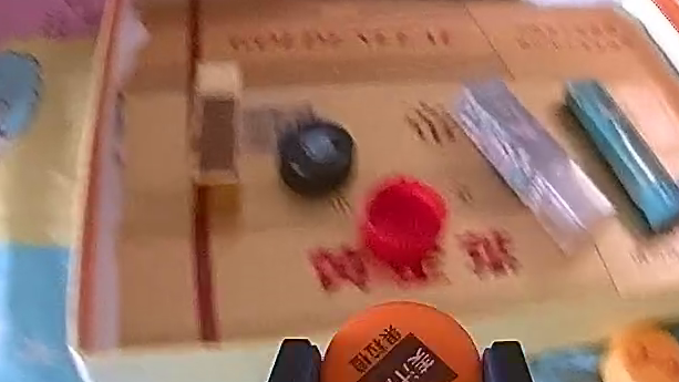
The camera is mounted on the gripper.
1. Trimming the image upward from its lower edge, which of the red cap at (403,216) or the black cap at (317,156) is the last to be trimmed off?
the black cap
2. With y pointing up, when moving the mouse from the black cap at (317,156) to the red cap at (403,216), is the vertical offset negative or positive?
negative
